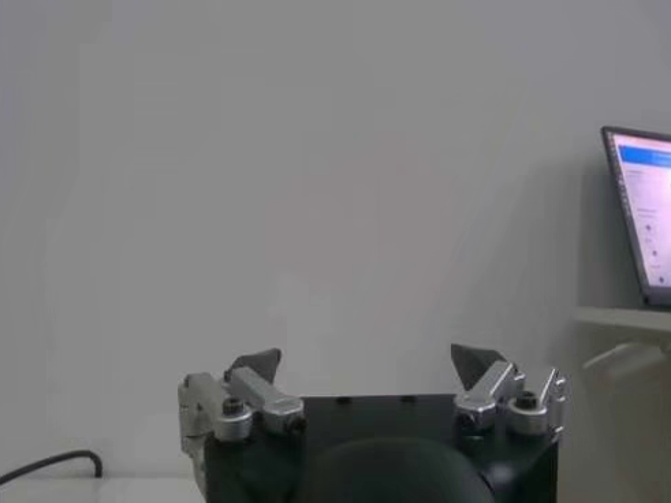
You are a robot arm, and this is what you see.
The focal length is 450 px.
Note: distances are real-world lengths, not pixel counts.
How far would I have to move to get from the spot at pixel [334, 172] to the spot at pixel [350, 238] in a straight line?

roughly 8.9 cm

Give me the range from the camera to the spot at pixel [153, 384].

roughly 53.7 cm

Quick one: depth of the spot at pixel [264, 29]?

roughly 58.5 cm

